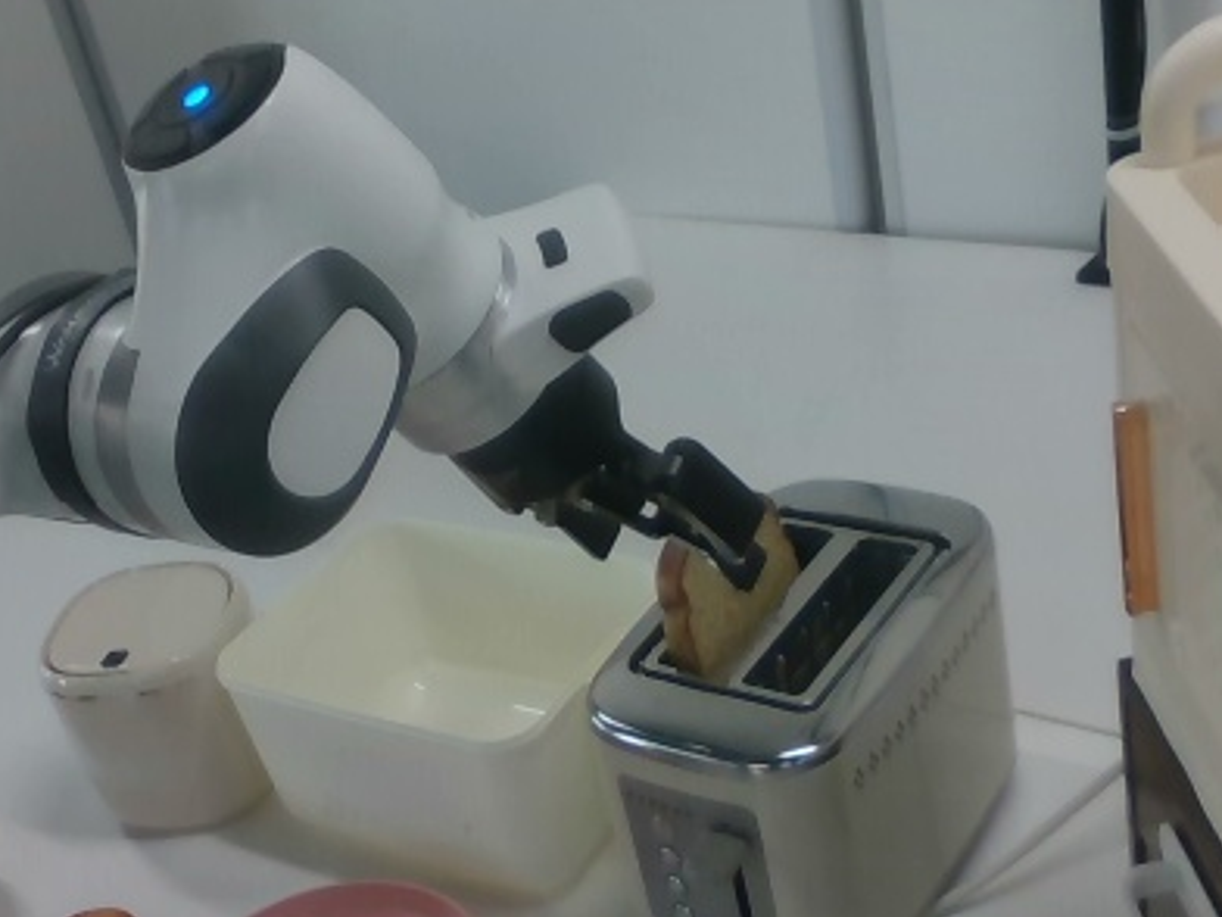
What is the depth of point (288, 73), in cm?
66.5
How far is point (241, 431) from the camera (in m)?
0.652
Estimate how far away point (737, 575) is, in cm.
86.8
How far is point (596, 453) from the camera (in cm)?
80.5
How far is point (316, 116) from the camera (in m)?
0.667
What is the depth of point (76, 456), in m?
0.696
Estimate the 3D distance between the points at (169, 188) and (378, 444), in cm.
11.6
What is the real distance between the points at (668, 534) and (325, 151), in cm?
25.4
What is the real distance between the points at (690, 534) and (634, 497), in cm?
3.3
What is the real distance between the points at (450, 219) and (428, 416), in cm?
8.0
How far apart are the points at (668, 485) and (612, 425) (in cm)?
3.6
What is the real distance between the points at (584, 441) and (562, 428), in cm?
1.5
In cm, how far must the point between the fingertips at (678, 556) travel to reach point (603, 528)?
4.5
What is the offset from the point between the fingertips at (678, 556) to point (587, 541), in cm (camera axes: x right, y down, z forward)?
-4.3, -0.8, 1.7
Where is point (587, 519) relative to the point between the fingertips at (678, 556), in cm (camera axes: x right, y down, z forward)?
-4.3, -1.8, 1.4
